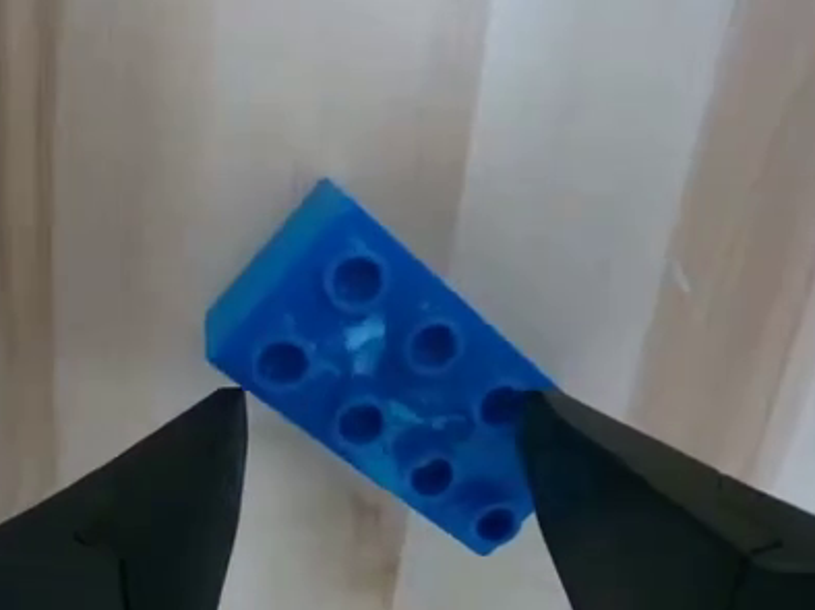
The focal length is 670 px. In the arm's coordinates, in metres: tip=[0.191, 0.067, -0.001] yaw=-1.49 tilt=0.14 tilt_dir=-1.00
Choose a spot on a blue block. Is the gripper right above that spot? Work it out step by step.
Blue block: at (383, 420)
Spot straight below the gripper: (387, 416)
Error right in the picture ≈ -0.001 m
Error up in the picture ≈ 0.000 m
Picture right, in the arm's axes = (cos(yaw), sin(yaw)) = (cos(-1.49), sin(-1.49)) = (0.081, -0.997)
Picture up, in the arm's axes = (-sin(yaw), cos(yaw)) = (0.997, 0.081)
Move = error right × picture right + error up × picture up = -0.001 × (0.081, -0.997) + 0.000 × (0.997, 0.081) = (0.000, 0.001) m
Goal = tip + move = (0.191, 0.067) + (0.000, 0.001) = (0.191, 0.068) m
Length of the move = √(0.000² + 0.001²) = 0.001 m
Lined up (within 0.02 m)? 0.001 < 0.02, so yes
